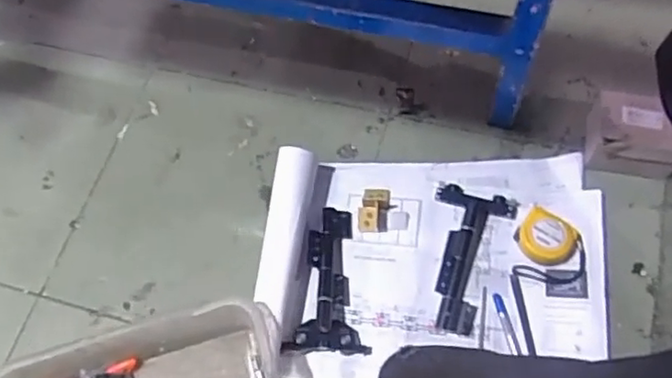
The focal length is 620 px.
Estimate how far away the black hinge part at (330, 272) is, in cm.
83.7
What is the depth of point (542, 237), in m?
0.813
